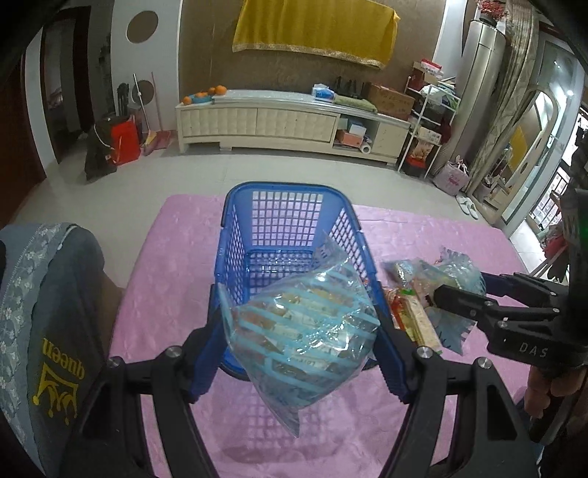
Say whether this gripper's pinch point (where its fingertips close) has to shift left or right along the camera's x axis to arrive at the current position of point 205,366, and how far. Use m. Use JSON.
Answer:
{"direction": "left", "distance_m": 0.034}

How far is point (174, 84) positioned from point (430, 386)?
6.698 feet

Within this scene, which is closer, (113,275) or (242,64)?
(113,275)

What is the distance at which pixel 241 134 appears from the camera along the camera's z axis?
1.390 metres

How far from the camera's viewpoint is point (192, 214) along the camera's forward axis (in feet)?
1.429

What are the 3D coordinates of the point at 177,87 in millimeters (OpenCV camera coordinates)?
(-948, -1266, 1255)

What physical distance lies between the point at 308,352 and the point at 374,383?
27.0 centimetres

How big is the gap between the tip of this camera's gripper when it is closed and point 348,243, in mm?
192

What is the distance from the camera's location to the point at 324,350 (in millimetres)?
81

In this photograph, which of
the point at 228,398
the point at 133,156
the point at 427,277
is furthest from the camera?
the point at 133,156

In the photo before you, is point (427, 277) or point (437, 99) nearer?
point (427, 277)

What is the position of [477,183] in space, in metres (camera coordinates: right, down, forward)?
(1.717, -0.606, 1.566)

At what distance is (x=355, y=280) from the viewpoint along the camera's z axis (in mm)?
108

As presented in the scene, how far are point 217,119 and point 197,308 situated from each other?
1407 mm

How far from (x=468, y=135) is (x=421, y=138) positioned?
0.516 meters

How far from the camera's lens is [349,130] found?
1454 mm

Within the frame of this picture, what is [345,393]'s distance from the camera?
0.847ft

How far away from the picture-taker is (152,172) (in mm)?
1239

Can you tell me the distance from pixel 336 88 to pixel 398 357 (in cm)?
186.3

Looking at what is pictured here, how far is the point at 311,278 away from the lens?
0.107 metres

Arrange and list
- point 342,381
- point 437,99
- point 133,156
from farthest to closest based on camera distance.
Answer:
1. point 133,156
2. point 437,99
3. point 342,381

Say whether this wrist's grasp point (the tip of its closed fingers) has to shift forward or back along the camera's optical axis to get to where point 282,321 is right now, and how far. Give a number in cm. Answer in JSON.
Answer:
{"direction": "back", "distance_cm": 4.3}

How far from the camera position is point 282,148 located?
4.972 feet

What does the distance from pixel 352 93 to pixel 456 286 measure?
1.793 meters

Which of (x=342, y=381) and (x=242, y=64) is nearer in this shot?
(x=342, y=381)

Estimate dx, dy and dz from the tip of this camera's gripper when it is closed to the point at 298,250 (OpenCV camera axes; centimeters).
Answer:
(0.2, -3.0, 28.3)

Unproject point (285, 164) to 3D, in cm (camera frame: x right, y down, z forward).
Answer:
(-8.1, -55.4, 144.3)
